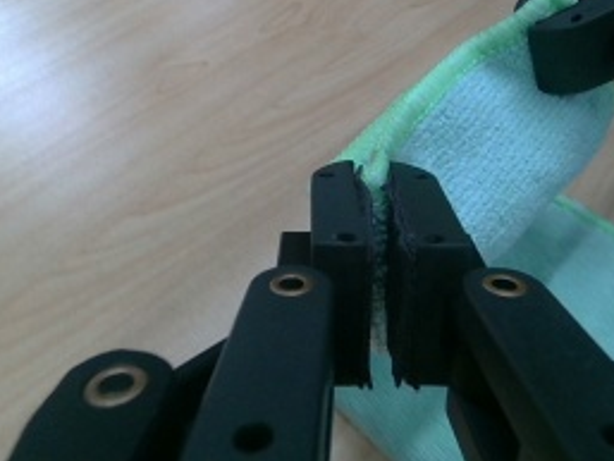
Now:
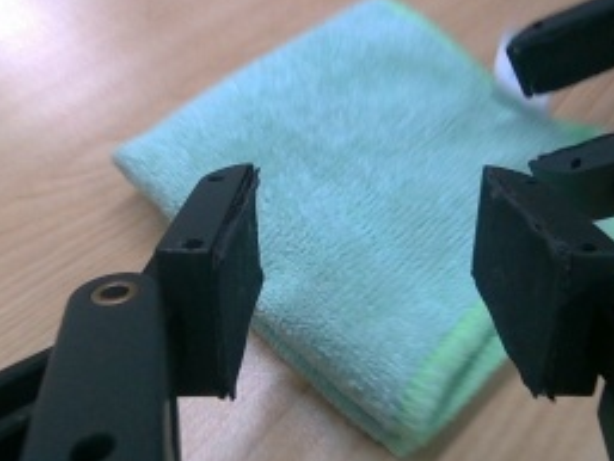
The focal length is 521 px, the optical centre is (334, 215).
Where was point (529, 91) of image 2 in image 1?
moved
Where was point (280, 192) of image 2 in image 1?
hidden
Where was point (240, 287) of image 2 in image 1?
on the gripper
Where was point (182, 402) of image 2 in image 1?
out of view
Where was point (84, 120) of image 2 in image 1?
[107, 196]
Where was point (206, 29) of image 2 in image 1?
[213, 103]
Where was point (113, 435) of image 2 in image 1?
on the gripper
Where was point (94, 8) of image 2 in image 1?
[107, 85]
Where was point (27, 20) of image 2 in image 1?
[44, 99]
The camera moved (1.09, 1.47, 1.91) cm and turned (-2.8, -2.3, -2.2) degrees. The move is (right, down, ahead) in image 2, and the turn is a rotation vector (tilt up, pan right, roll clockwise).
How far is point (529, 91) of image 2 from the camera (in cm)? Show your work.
In image 1: it moved, so can't triangulate
Depth ≈ 17.8 cm
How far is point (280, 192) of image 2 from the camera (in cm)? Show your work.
In image 1: hidden, so can't triangulate
Depth ≈ 16.2 cm
